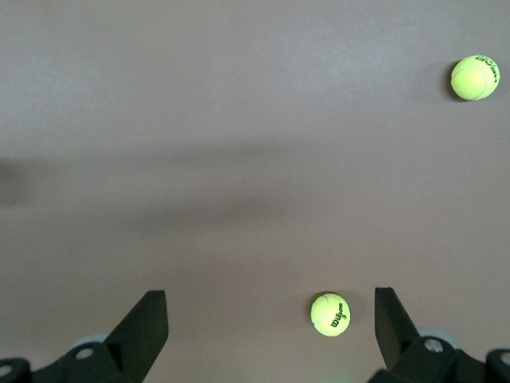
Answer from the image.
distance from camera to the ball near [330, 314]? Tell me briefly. The ball near [330, 314] has a depth from the camera of 59.5 centimetres.
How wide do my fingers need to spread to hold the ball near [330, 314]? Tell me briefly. The real-world width of the ball near [330, 314] is close to 6.9 centimetres.
